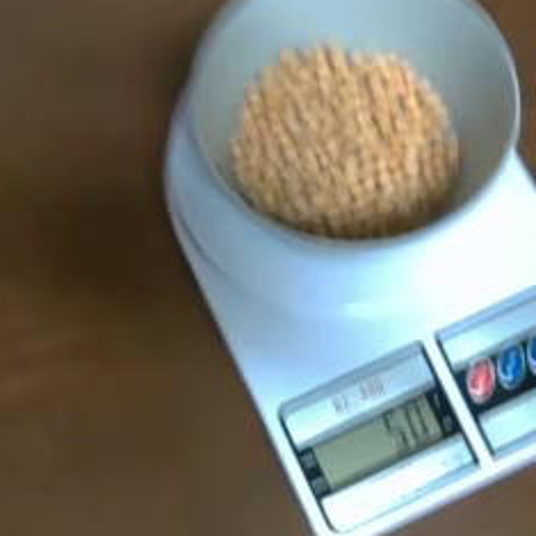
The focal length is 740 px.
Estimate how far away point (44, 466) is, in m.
0.323
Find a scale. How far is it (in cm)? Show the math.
Position in the image: (429, 350)
Opposite edges: (211, 306), (522, 162)
Size in pixels = √((522 − 211)² + (306 − 162)²) = 343 px
Real size ≈ 15.2 cm
Depth = focal length × real size ÷ size in pixels = 740 × 15.2 ÷ 343 = 32.8 cm
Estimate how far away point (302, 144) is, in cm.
30.2
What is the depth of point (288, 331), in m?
0.311
